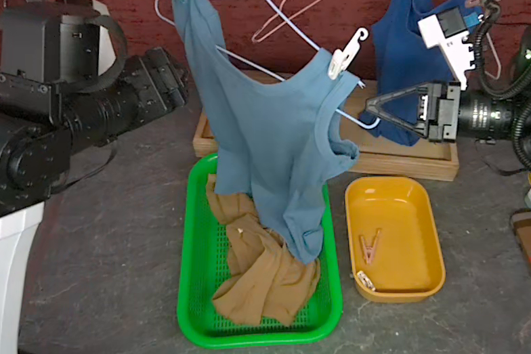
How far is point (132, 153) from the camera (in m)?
1.099
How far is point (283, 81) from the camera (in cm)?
65.2
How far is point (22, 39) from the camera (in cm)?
35.7
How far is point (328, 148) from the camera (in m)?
0.684
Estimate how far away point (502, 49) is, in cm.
117.9
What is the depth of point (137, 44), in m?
1.165
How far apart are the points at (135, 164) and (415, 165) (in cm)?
60.6
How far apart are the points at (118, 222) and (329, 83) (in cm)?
60.6
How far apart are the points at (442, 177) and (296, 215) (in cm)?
34.3
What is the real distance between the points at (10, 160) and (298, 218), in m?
0.608
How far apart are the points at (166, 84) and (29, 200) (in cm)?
19.9
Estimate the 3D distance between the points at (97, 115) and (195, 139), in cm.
63.9
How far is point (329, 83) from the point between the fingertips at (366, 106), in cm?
5.6
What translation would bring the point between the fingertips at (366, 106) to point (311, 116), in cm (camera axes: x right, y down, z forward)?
-6.2, 0.9, 6.1
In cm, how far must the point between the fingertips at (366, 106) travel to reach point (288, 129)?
15.7
